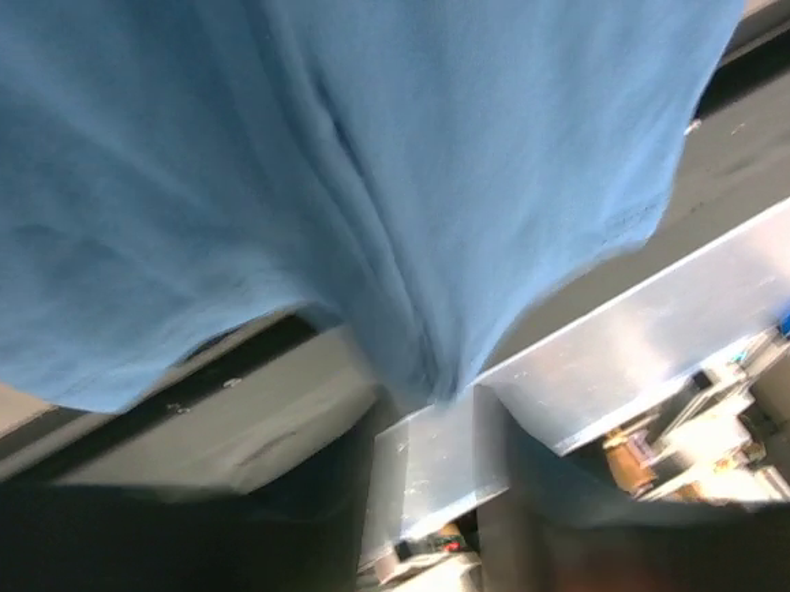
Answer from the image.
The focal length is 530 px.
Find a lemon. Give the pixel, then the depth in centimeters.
Not found.
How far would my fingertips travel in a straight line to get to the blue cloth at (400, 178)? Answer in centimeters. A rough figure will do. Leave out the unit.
6
